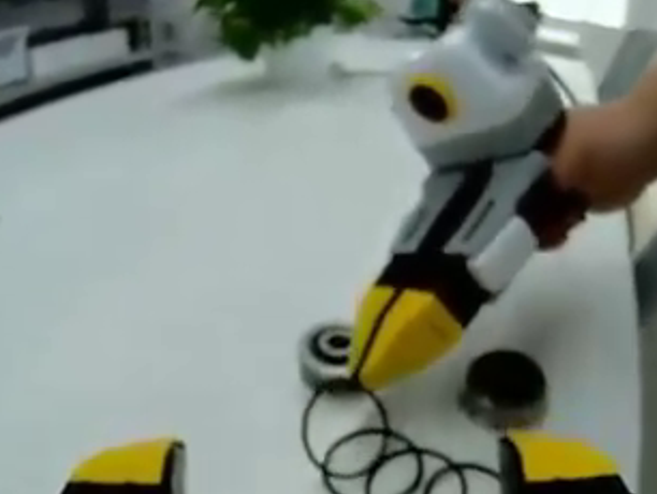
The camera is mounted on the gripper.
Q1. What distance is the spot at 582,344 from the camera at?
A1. 24 cm

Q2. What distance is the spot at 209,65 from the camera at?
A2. 129 cm

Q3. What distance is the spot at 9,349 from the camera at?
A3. 24 cm

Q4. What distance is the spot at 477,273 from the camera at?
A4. 18 cm

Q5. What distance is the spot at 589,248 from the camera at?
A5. 34 cm

